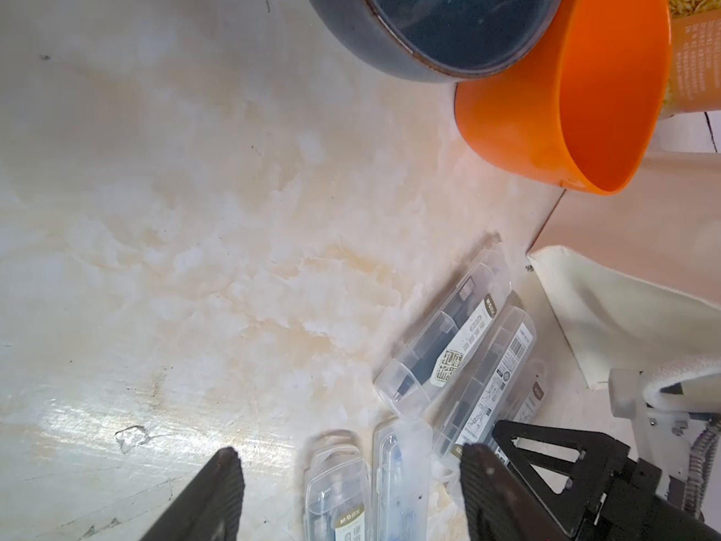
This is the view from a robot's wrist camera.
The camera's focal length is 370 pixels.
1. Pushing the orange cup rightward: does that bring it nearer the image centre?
no
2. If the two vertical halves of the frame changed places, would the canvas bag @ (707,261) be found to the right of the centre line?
no
